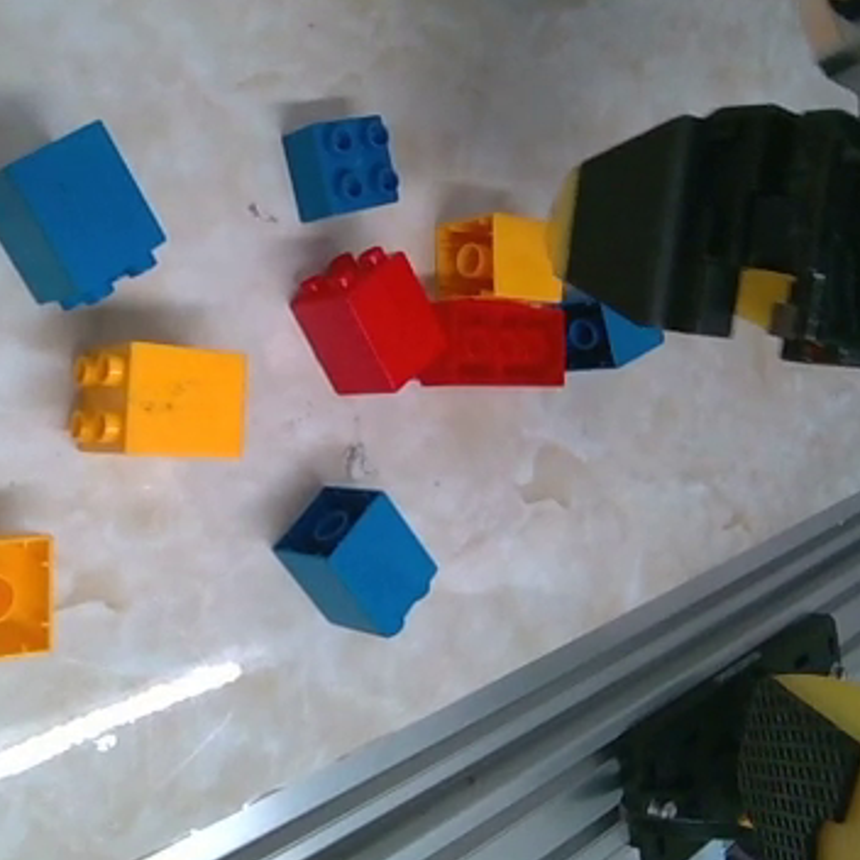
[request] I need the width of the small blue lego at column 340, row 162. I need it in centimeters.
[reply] 3.5cm.
